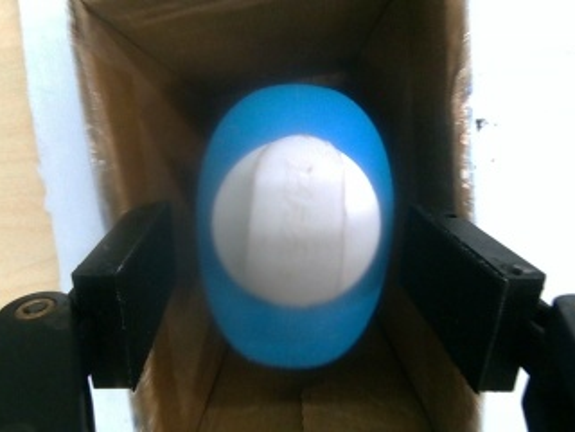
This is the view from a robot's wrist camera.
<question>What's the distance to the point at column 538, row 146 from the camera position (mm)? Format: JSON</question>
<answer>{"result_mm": 262}</answer>
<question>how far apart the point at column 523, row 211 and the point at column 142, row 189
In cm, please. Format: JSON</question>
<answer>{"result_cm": 24.8}</answer>
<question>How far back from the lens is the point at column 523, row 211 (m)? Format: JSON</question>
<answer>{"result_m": 0.267}</answer>
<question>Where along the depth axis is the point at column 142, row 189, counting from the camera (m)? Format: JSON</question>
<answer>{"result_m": 0.117}</answer>
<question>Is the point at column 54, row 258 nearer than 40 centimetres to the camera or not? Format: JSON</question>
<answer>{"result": true}</answer>
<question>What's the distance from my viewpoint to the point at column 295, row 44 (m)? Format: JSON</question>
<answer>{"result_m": 0.174}</answer>
